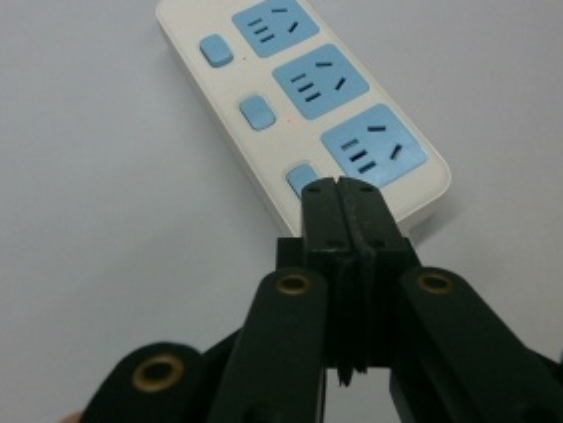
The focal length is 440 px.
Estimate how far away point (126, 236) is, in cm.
20.1
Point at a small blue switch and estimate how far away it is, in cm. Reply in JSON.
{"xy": [214, 48], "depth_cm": 20.8}
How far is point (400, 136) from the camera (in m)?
0.18
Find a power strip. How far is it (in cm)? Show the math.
Pixel: (314, 124)
Edges: (231, 147), (362, 67)
Apparent size = sqrt((362 - 231)**2 + (147 - 67)**2) = 153 px
Actual size ~ 7.2 cm
Distance = focal length * actual size / apparent size = 440 * 7.2 / 153 = 20.7 cm
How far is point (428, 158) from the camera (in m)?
0.18
